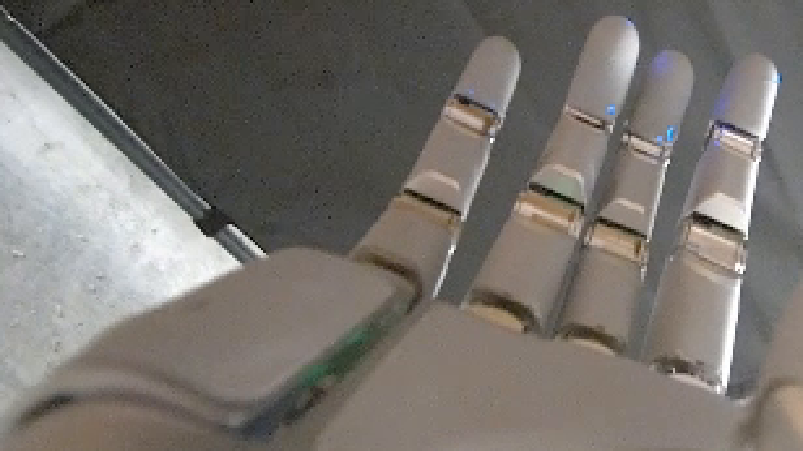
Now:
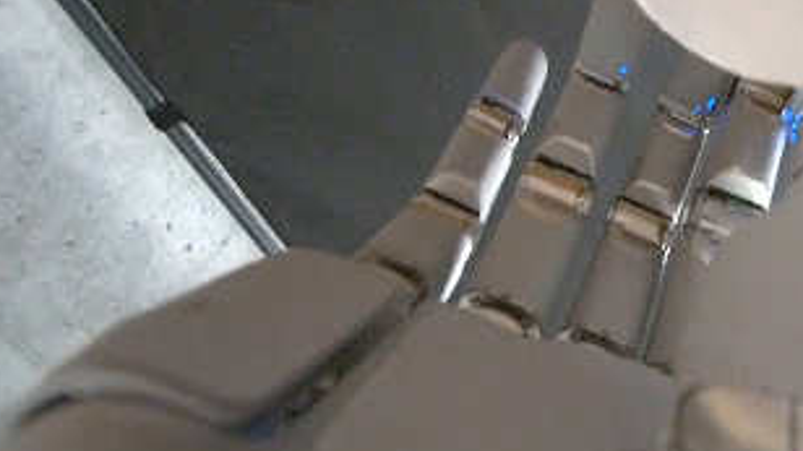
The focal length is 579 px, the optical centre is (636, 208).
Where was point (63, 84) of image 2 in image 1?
[115, 212]
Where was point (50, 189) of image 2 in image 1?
[117, 311]
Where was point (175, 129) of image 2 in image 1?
[223, 232]
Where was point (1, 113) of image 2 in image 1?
[64, 248]
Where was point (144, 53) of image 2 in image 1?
[186, 165]
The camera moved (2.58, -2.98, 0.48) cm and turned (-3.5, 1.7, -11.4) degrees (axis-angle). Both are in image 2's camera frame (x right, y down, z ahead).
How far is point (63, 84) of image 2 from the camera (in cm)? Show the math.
Match in image 1: (115, 212)
Lens distortion: small, but non-square pixels can throw off triangulation
Depth by eye ≈ 61.3 cm
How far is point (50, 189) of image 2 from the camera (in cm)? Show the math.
Match in image 1: (117, 311)
Lens distortion: small
With the camera's turn undone = (117, 311) rotated by (3.5, -1.7, 11.4) degrees = (80, 169)
Parallax in x = 80 − 50 = 30 px
Pixels from centre = 80 − 636 = -556 px
Depth = (focal length × move right − pixels from centre × move ahead) ÷ parallax = (579 × 2.58 − (-556) × 0.48) ÷ 30 = (1493.82 − (-266.88)) ÷ 30 = 1760.7 ÷ 30 = 58.7 cm
